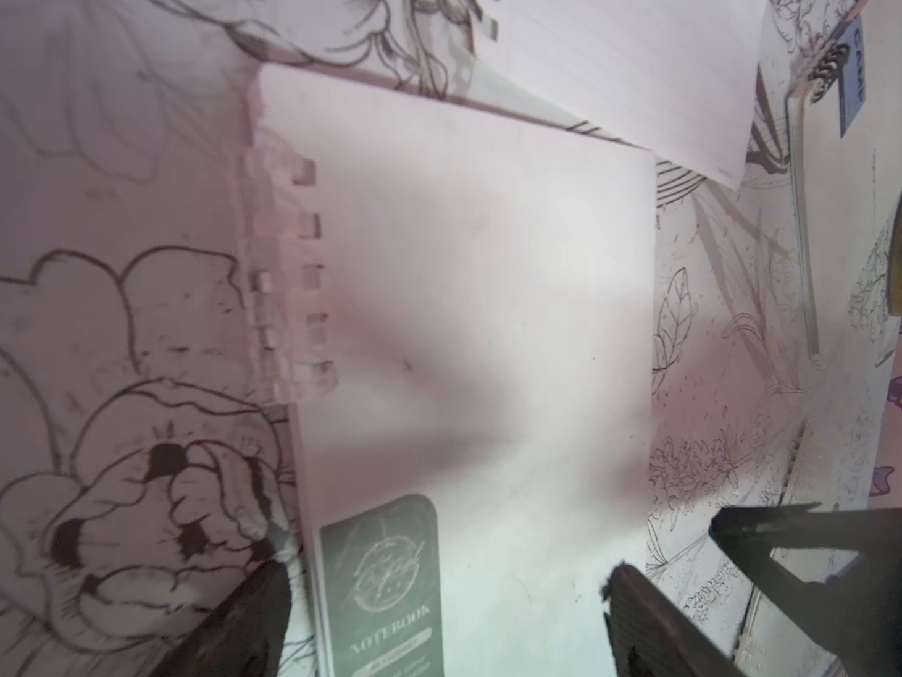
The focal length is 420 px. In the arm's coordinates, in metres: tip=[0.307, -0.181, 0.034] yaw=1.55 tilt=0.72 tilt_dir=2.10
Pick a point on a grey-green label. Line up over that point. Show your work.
Grey-green label: at (384, 605)
Going straight down, the gripper lands at: (400, 540)
Error right in the picture ≈ -0.005 m
Error up in the picture ≈ -0.017 m
Picture right, in the arm's axes = (cos(yaw), sin(yaw)) = (cos(1.55), sin(1.55)) = (0.021, 1.000)
Picture up, in the arm's axes = (-sin(yaw), cos(yaw)) = (-1.000, 0.021)
Move = error right × picture right + error up × picture up = -0.005 × (0.021, 1.000) + (-0.017) × (-1.000, 0.021) = (0.017, -0.005) m
Goal = tip + move = (0.307, -0.181) + (0.017, -0.005) = (0.324, -0.186) m
Distance to move = √(0.017² + (-0.005)²) = 0.018 m
Already lined up (within 0.02 m)? 0.018 < 0.02, so yes
